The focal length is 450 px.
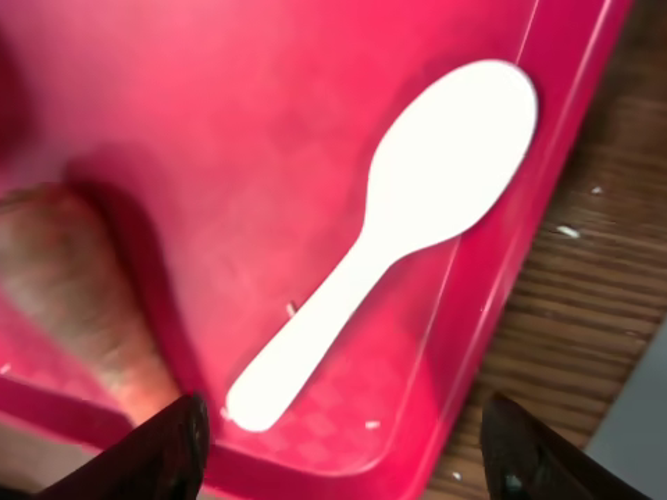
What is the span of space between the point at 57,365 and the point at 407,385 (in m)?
0.163

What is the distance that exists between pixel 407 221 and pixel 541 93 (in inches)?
1.77

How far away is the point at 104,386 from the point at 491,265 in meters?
0.141

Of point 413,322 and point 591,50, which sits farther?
point 413,322

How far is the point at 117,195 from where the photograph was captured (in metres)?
0.158

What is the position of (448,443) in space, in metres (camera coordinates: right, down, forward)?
(0.044, 0.074, 0.171)

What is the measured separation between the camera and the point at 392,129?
4.63 inches

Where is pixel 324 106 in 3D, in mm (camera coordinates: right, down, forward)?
(-2, -40, 126)

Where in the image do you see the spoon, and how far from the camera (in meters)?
(389,236), 0.128 meters

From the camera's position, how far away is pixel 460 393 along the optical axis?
14.0 cm

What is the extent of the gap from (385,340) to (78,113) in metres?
0.127

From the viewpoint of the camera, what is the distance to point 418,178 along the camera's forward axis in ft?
0.384

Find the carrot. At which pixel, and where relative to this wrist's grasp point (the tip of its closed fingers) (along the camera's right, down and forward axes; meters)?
[71,292], offset (-0.085, -0.021, 0.049)

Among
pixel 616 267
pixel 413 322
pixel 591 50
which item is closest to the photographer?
pixel 591 50

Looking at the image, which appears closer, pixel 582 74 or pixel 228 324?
pixel 582 74

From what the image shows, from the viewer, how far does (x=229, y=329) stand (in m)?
0.173

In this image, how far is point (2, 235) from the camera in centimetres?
13.3

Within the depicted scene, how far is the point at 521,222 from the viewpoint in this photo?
110 mm

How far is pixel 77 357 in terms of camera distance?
0.510 ft
